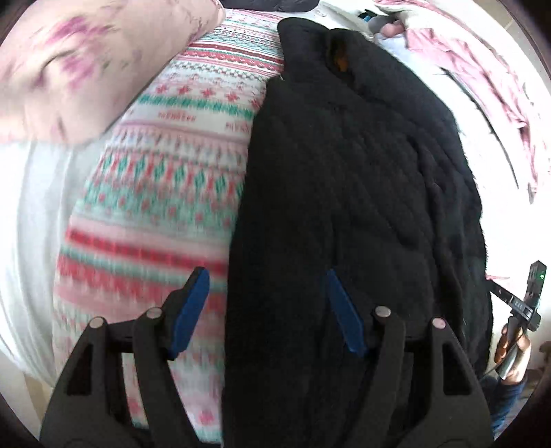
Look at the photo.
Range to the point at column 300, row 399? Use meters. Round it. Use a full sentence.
The point at column 300, row 399 is at a depth of 0.11 m.
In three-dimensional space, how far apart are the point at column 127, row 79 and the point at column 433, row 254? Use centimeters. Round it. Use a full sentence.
distance from the point at column 127, row 79 to the point at column 433, row 254 is roughly 36 cm
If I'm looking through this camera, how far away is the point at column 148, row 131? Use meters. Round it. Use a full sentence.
The depth of the point at column 148, row 131 is 0.17 m.
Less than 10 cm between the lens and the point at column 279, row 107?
No.
